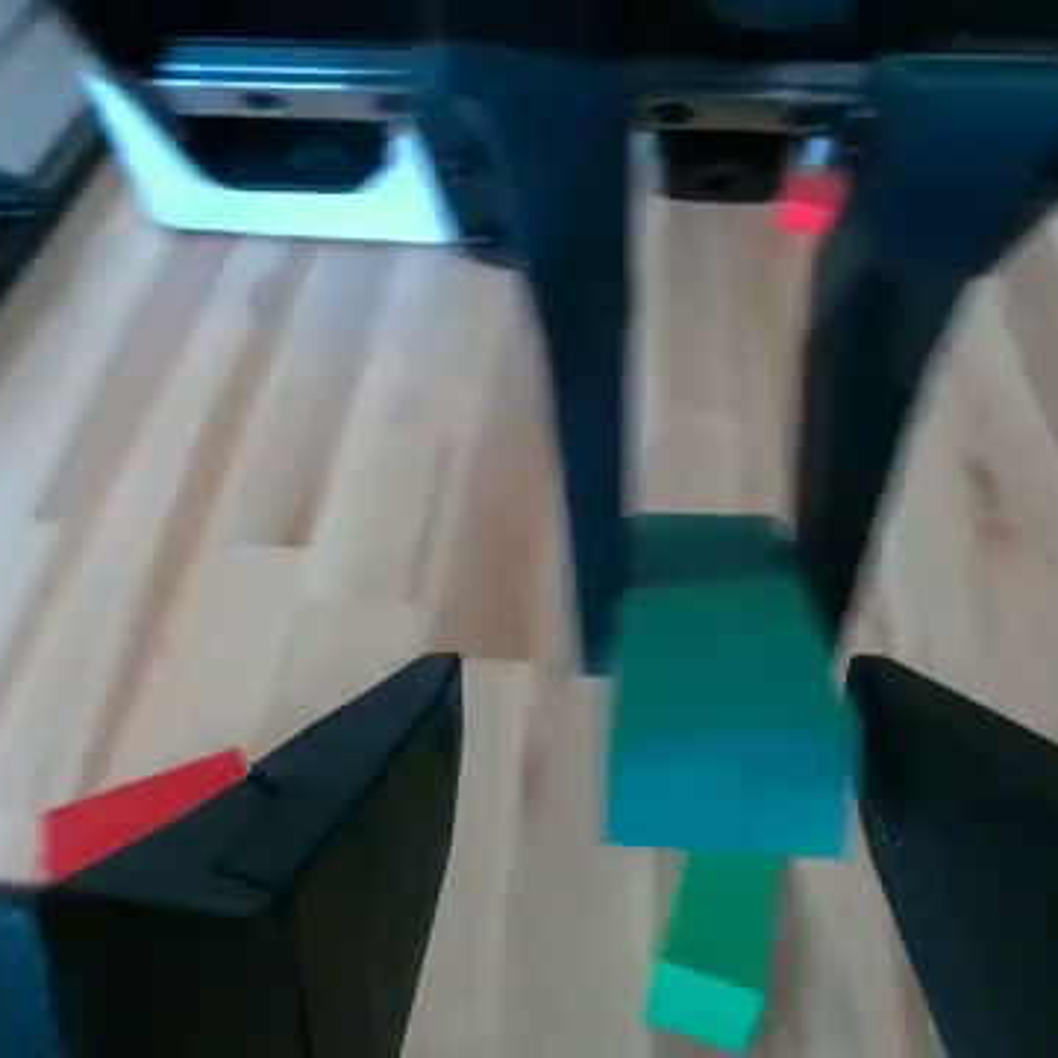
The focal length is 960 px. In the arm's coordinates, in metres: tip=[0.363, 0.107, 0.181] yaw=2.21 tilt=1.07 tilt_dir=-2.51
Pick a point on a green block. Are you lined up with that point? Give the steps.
Green block: at (724, 921)
Spot straight below the gripper: (671, 703)
Gap right in the image ≈ 0.030 m
Gap up in the image ≈ 0.041 m, ignoring height (the point only appears below the landing spot because of the viewpoint)
Image right, in the arm's axes = (cos(yaw), sin(yaw)) = (cos(2.21), sin(2.21)) = (-0.597, 0.803)
Image up, in the arm's axes = (-sin(yaw), cos(yaw)) = (-0.803, -0.597)
Move = gap right · image right + gap up · image up = 0.030 · (-0.597, 0.803) + 0.041 · (-0.803, -0.597) = (-0.051, 0.000) m
New position = tip + move = (0.363, 0.107) + (-0.051, 0.000) = (0.312, 0.107) m
Length of the move = √((-0.051)² + 0.000²) = 0.051 m
Lined up (within 0.02 m)? 0.051 ≥ 0.02, so no
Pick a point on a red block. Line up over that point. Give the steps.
Red block: at (89, 827)
Spot straight below the gripper: (671, 703)
Gap right in the image ≈ -0.158 m
Gap up in the image ≈ 0.065 m, ignoring height (the point only appears below the landing spot because of the viewpoint)
Image right, in the arm's axes = (cos(yaw), sin(yaw)) = (cos(2.21), sin(2.21)) = (-0.597, 0.803)
Image up, in the arm's axes = (-sin(yaw), cos(yaw)) = (-0.803, -0.597)
Move = gap right · image right + gap up · image up = -0.158 · (-0.597, 0.803) + 0.065 · (-0.803, -0.597) = (0.042, -0.166) m
New position = tip + move = (0.363, 0.107) + (0.042, -0.166) = (0.405, -0.059) m
Length of the move = √(0.042² + (-0.166)²) = 0.171 m
Lined up before the move (within 0.02 m)? 0.171 ≥ 0.02, so no
